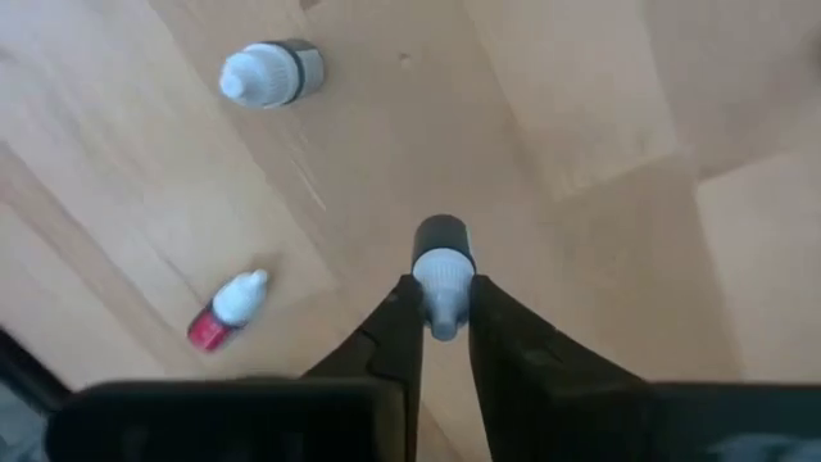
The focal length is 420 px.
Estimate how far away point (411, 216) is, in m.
0.161
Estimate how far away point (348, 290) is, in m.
0.179
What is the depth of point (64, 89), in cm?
15.4
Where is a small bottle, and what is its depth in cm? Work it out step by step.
Position in the image: (226, 315)
Opposite edges: (194, 344), (266, 273)
Size in the image = sqrt((266 - 194)^2 + (344 - 273)^2) = 101 px
Real size ≈ 4.5 cm
Distance = focal length * real size / size in the image = 420 * 4.5 / 101 = 18.7 cm
